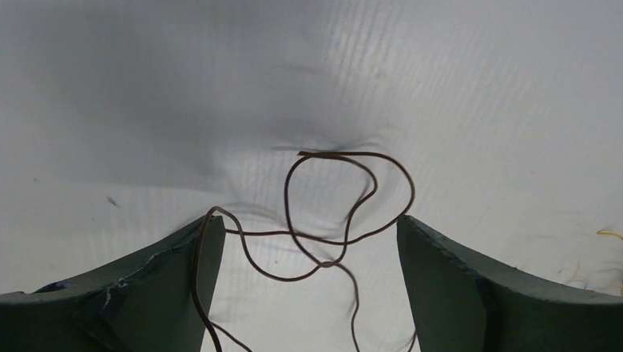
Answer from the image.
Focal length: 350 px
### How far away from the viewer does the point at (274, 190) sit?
18.0 centimeters

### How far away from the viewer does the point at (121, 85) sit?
14.3 centimeters

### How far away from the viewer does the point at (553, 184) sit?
21.6 centimeters

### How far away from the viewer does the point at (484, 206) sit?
21.4 centimeters

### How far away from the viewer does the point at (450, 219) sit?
21.4 centimeters

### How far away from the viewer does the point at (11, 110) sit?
14.0 centimeters

